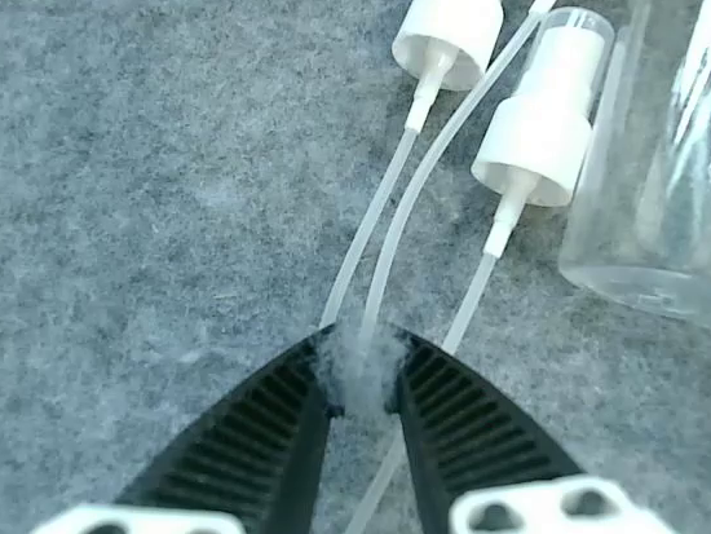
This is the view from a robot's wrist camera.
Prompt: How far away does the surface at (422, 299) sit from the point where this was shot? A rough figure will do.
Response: Approximately 0.14 m.

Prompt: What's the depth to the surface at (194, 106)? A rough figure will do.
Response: Approximately 0.16 m.

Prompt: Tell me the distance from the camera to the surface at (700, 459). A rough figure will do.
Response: Approximately 0.13 m.

